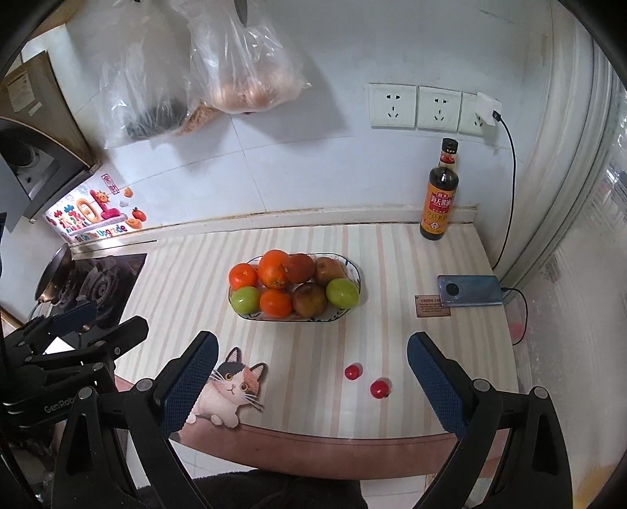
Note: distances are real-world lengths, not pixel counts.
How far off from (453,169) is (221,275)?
574 millimetres

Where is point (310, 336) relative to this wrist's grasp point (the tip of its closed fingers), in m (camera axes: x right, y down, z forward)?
(-0.005, 0.097, 0.318)

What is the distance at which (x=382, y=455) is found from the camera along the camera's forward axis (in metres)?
0.297

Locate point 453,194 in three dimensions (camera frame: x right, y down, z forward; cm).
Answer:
(28.4, -14.6, 41.5)

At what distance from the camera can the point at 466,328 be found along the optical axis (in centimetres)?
39.6

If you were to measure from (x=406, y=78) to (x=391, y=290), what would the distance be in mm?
409

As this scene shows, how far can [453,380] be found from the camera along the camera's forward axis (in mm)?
70

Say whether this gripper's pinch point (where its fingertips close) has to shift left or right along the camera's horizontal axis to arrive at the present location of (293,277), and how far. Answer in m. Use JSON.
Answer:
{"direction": "left", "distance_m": 0.034}

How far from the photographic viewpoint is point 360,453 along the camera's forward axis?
30.6 cm

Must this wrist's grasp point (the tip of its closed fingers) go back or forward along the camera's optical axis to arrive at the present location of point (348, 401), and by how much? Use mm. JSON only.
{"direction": "forward", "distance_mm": 236}

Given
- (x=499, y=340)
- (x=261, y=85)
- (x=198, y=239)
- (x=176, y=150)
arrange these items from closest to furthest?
1. (x=261, y=85)
2. (x=499, y=340)
3. (x=176, y=150)
4. (x=198, y=239)

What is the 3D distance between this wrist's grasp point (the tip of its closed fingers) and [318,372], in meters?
0.314

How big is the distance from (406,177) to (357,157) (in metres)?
0.120

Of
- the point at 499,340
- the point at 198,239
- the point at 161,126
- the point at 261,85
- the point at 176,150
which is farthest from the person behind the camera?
the point at 198,239

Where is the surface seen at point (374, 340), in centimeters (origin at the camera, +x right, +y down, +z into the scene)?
(11.5, 13.5, 42.2)

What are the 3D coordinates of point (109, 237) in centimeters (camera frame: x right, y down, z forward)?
(-83.6, -12.0, 73.8)

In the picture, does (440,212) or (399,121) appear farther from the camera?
(440,212)

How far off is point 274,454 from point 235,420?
9.6 cm

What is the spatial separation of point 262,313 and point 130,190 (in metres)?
0.545

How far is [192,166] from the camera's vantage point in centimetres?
48.9

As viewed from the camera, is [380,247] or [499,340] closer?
[499,340]

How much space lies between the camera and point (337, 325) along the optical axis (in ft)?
1.481

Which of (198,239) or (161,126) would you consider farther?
(198,239)

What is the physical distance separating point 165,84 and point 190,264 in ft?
1.543

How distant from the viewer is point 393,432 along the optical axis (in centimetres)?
31.7

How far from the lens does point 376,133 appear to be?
402 mm

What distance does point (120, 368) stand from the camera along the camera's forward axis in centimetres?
44.8
